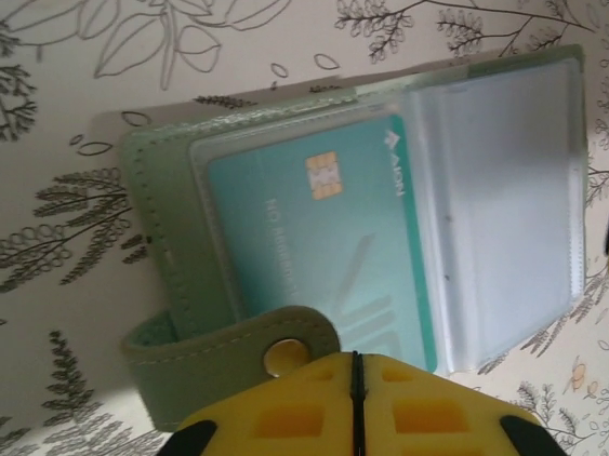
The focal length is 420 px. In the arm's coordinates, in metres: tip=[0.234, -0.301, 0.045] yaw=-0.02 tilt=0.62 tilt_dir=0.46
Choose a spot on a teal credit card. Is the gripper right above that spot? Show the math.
Teal credit card: pixel (326, 250)
Going straight down, the gripper lands at: (300, 325)
Error right in the image ≈ 0.005 m
Error up in the image ≈ 0.022 m
Image right, in the arm's axes = (cos(yaw), sin(yaw)) = (cos(-0.02), sin(-0.02)) = (1.000, -0.020)
Image up, in the arm's axes = (-sin(yaw), cos(yaw)) = (0.020, 1.000)
Move = error right × image right + error up × image up = 0.005 × (1.000, -0.020) + 0.022 × (0.020, 1.000) = (0.005, 0.022) m
Target = tip + move = (0.234, -0.301) + (0.005, 0.022) = (0.239, -0.279) m
Distance to move = √(0.005² + 0.022²) = 0.023 m
Lined up (within 0.02 m)? 0.023 ≥ 0.02, so no
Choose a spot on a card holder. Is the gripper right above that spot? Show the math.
Card holder: pixel (162, 218)
Going straight down, the gripper lands at: (300, 325)
Error right in the image ≈ -0.034 m
Error up in the image ≈ 0.035 m
Image right, in the arm's axes = (cos(yaw), sin(yaw)) = (cos(-0.02), sin(-0.02)) = (1.000, -0.020)
Image up, in the arm's axes = (-sin(yaw), cos(yaw)) = (0.020, 1.000)
Move = error right × image right + error up × image up = -0.034 × (1.000, -0.020) + 0.035 × (0.020, 1.000) = (-0.033, 0.036) m
Target = tip + move = (0.234, -0.301) + (-0.033, 0.036) = (0.201, -0.265) m
Distance to move = √((-0.033)² + 0.036²) = 0.049 m
Lined up (within 0.02 m)? 0.049 ≥ 0.02, so no
